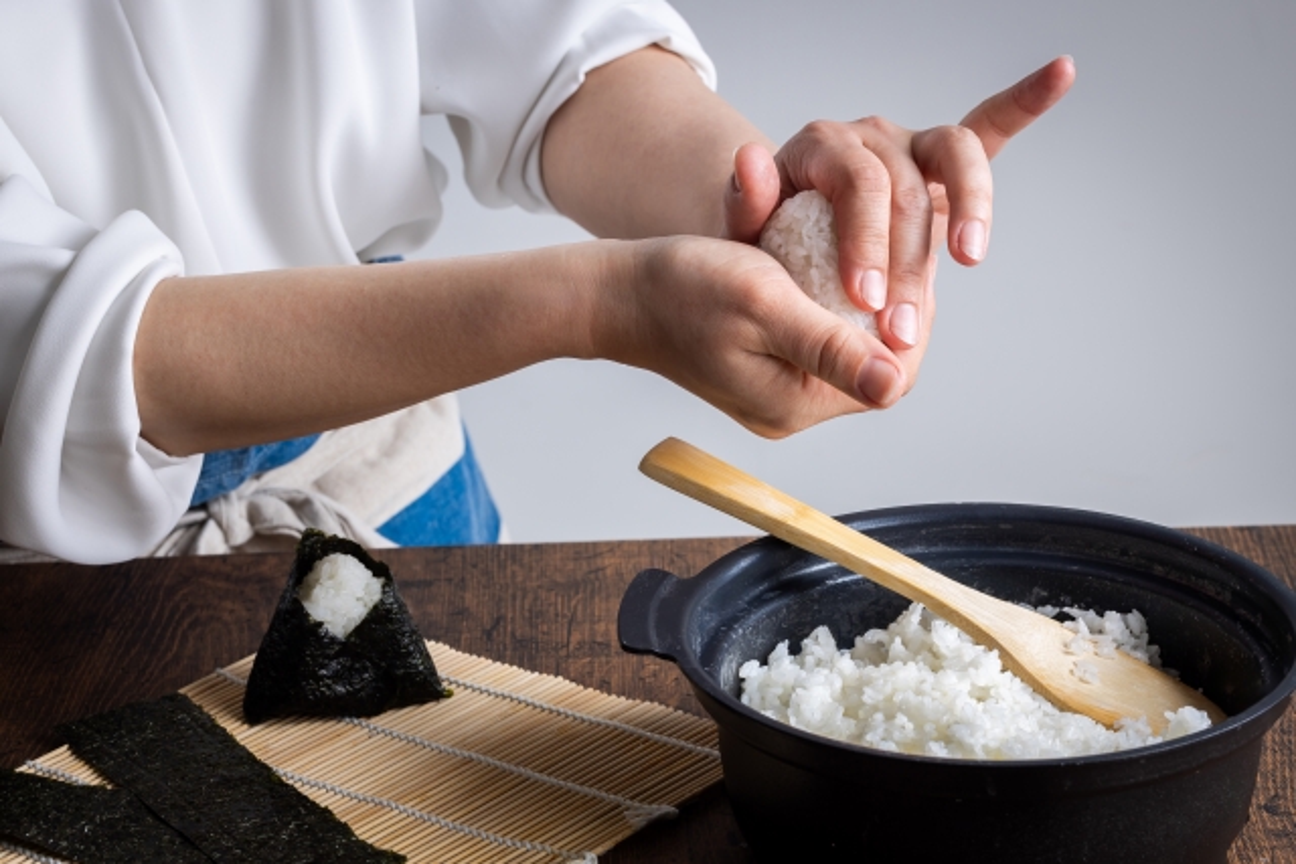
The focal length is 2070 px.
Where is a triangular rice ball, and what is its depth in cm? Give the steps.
Location: (335, 658)
Edge pixels: (254, 662), (424, 644)
Apparent size = sqrt((424 - 254)^2 + (662 - 644)^2) = 171 px
Physical size: about 6.6 cm
Depth = focal length * physical size / apparent size = 2070 * 6.6 / 171 = 79.9 cm
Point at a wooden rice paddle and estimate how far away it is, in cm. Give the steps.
Location: (936, 591)
Edge pixels: (653, 450), (1220, 721)
Apparent size = sqrt((1220 - 653)^2 + (721 - 450)^2) = 628 px
Physical size: about 21.9 cm
Depth = focal length * physical size / apparent size = 2070 * 21.9 / 628 = 72.2 cm
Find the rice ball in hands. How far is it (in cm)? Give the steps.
Location: (813, 253)
Edge pixels: (784, 201), (873, 334)
Apparent size = sqrt((873 - 784)^2 + (334 - 201)^2) = 160 px
Physical size: about 6.1 cm
Depth = focal length * physical size / apparent size = 2070 * 6.1 / 160 = 78.9 cm
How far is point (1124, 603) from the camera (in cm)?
74.5
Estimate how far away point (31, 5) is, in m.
0.90
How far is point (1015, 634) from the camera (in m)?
0.72
